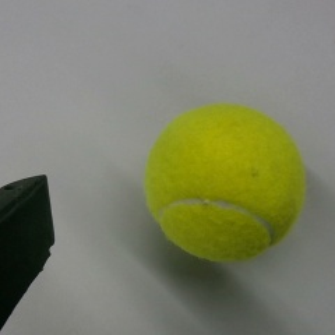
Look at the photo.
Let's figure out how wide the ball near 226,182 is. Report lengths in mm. about 58 millimeters
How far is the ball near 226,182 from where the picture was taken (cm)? about 9.9 centimeters
